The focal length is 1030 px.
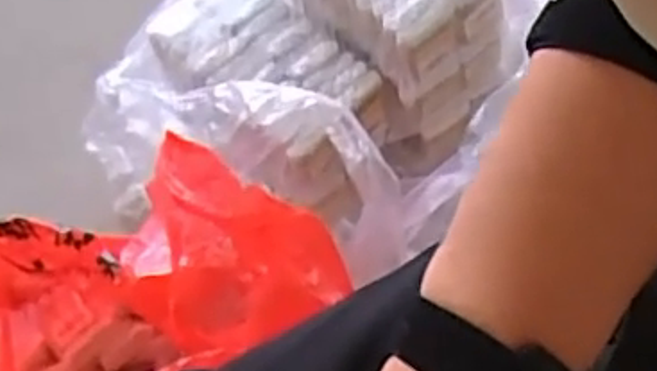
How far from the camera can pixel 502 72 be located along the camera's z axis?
0.949 m

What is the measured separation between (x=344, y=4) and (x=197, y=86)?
14.7cm

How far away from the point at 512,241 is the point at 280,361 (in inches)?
7.10

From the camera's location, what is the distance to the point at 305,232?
74.9cm

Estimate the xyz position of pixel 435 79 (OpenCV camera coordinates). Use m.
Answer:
(0.093, -0.091, 0.887)

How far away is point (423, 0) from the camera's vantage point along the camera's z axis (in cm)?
83.6

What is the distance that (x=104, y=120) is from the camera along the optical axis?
3.315 feet

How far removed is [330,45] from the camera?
0.915m

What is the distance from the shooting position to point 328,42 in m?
0.916

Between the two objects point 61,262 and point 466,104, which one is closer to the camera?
point 61,262

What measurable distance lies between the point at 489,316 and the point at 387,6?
566 mm

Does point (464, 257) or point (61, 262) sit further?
point (61, 262)

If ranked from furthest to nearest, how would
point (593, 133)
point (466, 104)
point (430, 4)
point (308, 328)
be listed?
point (466, 104)
point (430, 4)
point (308, 328)
point (593, 133)

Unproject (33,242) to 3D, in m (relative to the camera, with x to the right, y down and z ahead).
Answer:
(-0.242, 0.047, 0.855)

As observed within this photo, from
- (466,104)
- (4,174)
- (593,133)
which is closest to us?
(593,133)

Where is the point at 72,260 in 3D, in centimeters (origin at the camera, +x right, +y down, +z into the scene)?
(-20.8, 6.2, 84.5)

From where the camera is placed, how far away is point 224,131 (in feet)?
2.782

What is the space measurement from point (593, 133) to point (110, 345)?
645 millimetres

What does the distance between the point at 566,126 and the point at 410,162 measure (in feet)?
2.180

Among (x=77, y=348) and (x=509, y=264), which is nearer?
(x=509, y=264)

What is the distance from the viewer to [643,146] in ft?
1.005

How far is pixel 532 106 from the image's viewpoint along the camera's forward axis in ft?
1.045

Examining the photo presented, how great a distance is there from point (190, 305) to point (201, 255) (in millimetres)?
50
